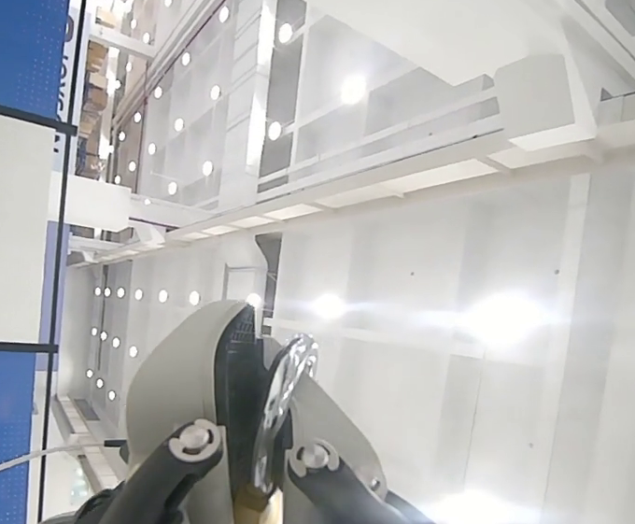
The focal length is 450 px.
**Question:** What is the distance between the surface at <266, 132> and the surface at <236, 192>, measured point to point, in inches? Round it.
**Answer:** 51in

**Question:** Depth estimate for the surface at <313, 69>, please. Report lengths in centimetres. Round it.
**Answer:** 857cm

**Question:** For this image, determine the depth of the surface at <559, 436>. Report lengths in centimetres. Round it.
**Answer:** 612cm

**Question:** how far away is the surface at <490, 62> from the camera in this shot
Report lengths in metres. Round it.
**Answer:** 4.59m

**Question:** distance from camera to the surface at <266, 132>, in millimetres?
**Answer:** 9302mm

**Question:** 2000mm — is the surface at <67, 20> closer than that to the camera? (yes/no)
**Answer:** No

